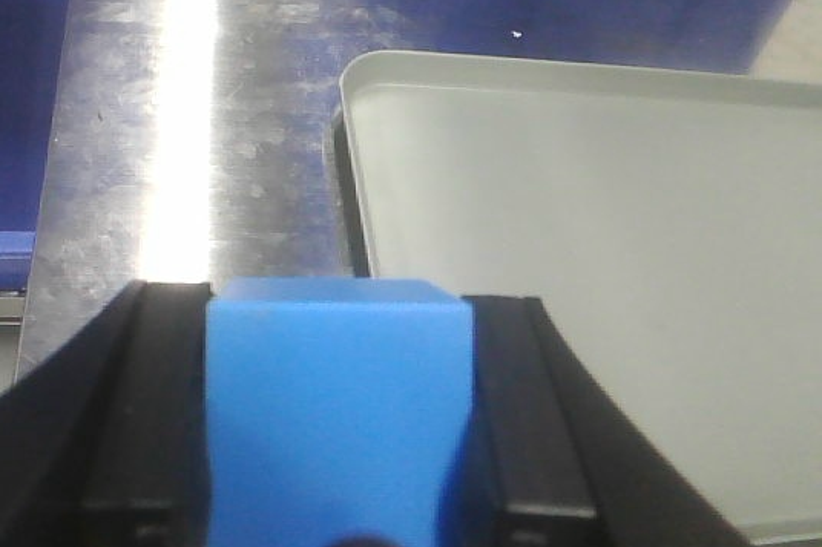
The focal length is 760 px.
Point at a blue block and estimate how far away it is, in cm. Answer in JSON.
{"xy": [341, 429], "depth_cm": 9.2}
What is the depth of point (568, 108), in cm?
41.6
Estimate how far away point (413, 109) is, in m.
0.387
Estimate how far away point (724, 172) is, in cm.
41.2
